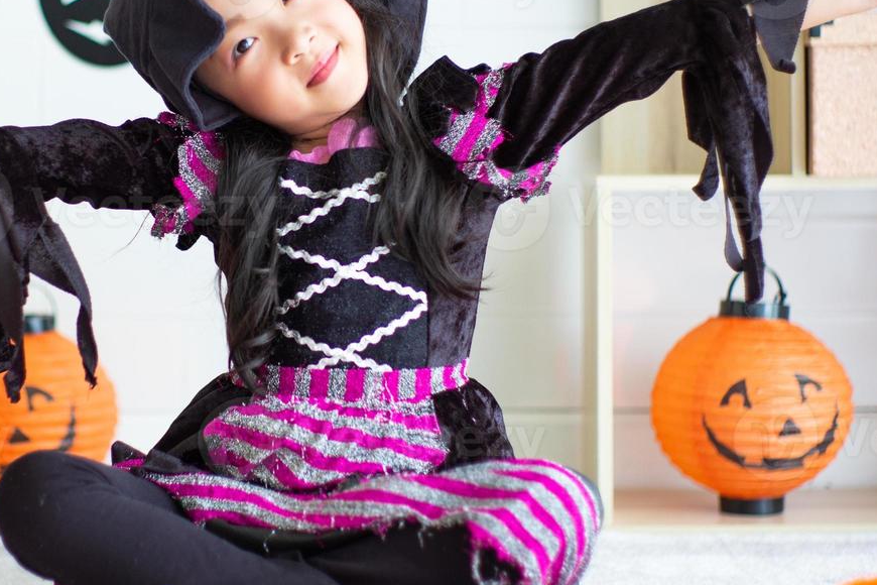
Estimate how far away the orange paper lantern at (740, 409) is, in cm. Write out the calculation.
Edges: (682, 474), (819, 339)
Real span ≈ 25.7 cm
Span in the image = sqrt((819 - 682)^2 + (474 - 339)^2) = 192 px
Focal length ≈ 1350 px
Distance from the camera = focal length * real span / span in the image = 1350 * 25.7 / 192 = 180.7 cm
